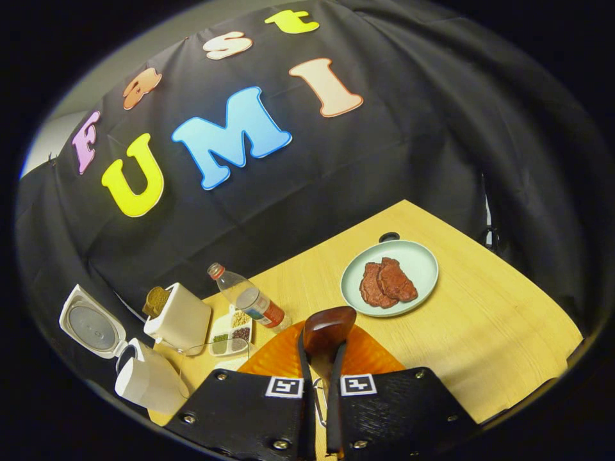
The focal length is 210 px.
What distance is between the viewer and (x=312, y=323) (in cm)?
9.8

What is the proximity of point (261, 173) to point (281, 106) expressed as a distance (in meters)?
0.268

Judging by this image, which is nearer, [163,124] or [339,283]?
[339,283]

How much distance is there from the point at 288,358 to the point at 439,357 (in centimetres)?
25.4

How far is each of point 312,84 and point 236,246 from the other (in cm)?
70.2

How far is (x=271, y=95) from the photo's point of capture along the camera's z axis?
1.760ft

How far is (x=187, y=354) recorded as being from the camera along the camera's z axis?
16.07 inches

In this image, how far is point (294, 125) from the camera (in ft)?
1.911

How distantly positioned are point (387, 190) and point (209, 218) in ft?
2.075

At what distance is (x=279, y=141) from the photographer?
601 mm

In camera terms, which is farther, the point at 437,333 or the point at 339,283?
the point at 339,283

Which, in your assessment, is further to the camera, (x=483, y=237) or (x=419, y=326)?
(x=483, y=237)

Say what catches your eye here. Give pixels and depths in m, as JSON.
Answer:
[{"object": "glossy wooden spoon", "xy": [328, 327], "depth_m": 0.094}]

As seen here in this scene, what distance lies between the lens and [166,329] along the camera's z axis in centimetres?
37.5

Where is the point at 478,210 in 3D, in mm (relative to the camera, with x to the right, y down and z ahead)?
(721, -102, 647)

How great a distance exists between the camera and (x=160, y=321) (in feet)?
1.223

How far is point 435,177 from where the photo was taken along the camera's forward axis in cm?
62.9

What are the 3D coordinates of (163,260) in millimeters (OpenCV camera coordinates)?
(-601, 139, 699)
